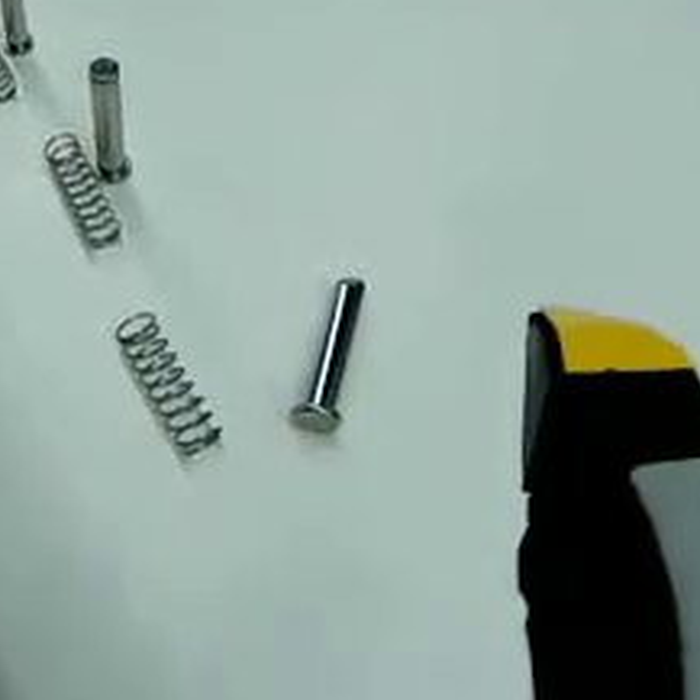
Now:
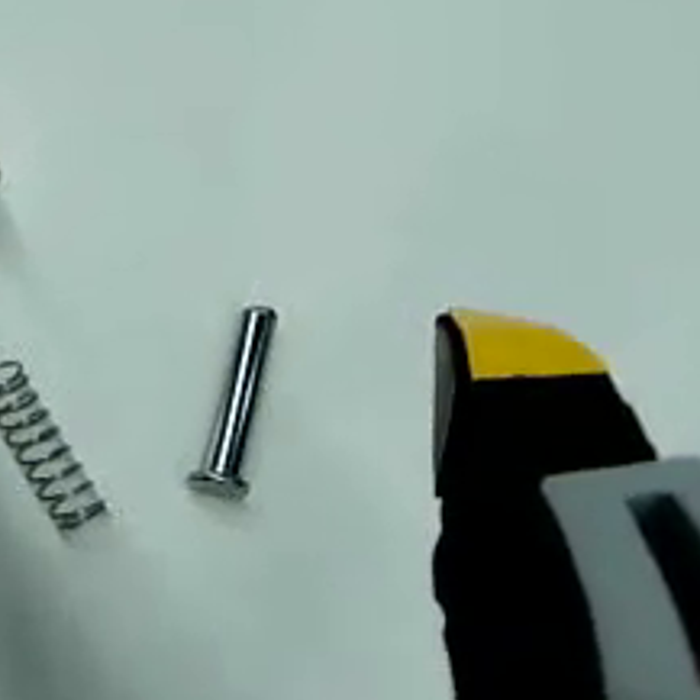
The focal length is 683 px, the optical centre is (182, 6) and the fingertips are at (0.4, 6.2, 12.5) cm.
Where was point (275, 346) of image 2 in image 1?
[363, 310]
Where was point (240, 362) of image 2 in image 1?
[333, 322]
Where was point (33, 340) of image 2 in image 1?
[164, 299]
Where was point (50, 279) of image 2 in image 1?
[176, 252]
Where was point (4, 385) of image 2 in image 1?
[139, 334]
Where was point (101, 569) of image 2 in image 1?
[217, 485]
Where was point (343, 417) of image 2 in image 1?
[420, 372]
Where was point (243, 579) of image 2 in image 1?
[336, 496]
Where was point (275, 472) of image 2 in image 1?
[362, 410]
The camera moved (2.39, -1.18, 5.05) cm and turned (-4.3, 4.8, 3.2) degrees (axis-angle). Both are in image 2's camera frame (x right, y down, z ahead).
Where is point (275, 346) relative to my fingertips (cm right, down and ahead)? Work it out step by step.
Match in image 1: (363, 310)
Lens distortion: significant, but it mostly cancels in the depth
With the camera's turn undone = (363, 310) rotated by (4.3, -4.8, -3.2) degrees = (313, 237)
Disparity in y = 237 - 346 = -109 px
Pixels from centre = 237 - 6 = 231 px
Depth = (focal length * move down - pixels from centre * move ahead) / disparity = (683 * (-1.18) - 231 * 5.05) / (-109) = (-805.94 - 1166.55) / (-109) = -1972.49 / (-109) = 18.1 cm
Right of the camera ≈ 2.8 cm
Down from the camera ≈ 9.9 cm
Offset = (right, down, depth) - fingertips = (2.8, 9.9, 18.1) - (0.4, 6.2, 12.5) = (2.4, 3.7, 5.6) cm
Is that point where the fingertips would close? no
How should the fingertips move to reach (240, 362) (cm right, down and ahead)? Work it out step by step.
Match in image 1: (333, 322)
Lens distortion: significant, but it mostly cancels in the depth
With the camera's turn undone = (333, 322) rotated by (4.3, -4.8, -3.2) degrees = (285, 251)
Disparity in y = 251 - 362 = -111 px
Pixels from centre = 251 - 6 = 245 px
Depth = (focal length * move down - pixels from centre * move ahead) / disparity = (683 * (-1.18) - 245 * 5.05) / (-111) = (-805.94 - 1237.25) / (-111) = -2043.19 / (-111) = 18.4 cm
Right of the camera ≈ 1.7 cm
Down from the camera ≈ 10.6 cm
Offset = (right, down, depth) - fingertips = (1.7, 10.6, 18.4) - (0.4, 6.2, 12.5) = (1.3, 4.4, 5.9) cm
Is that point where the fingertips would close? no
